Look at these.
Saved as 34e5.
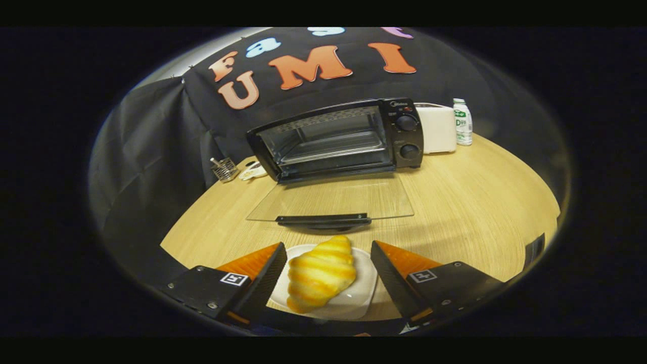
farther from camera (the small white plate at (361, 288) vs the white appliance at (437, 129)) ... The white appliance.
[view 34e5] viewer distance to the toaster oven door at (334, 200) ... 0.315 metres.
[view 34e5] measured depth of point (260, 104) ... 0.770 metres.
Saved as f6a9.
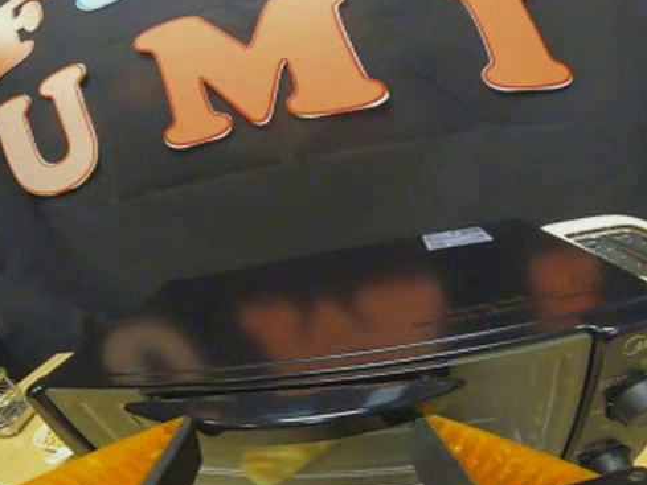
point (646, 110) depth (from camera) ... 0.613 metres.
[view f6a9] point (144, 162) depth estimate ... 0.726 metres.
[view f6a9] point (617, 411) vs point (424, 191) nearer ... Point (617, 411).
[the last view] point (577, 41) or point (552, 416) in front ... Point (552, 416).
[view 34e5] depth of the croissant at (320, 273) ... 0.148 metres.
